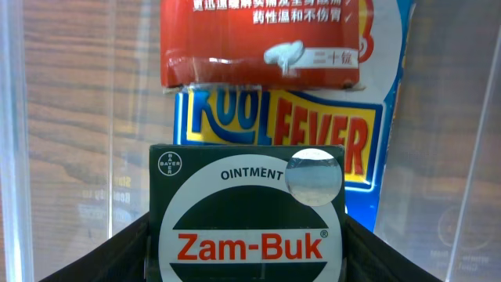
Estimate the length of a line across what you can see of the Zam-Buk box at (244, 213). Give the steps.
Actual size ≈ 5.9 cm
Edge pixels: (150, 213), (345, 215)
Size in pixels = √((345 − 150)² + (215 − 213)²) = 195 px
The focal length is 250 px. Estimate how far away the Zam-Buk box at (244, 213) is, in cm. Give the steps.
Distance from the camera = focal length × actual size ÷ size in pixels = 250 × 5.9 ÷ 195 = 7.6 cm
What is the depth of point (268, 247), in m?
0.07
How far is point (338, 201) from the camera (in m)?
0.08
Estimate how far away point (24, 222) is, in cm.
17.6
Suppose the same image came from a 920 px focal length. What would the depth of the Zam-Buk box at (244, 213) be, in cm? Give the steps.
Distance from the camera = focal length × actual size ÷ size in pixels = 920 × 5.9 ÷ 195 = 27.8 cm
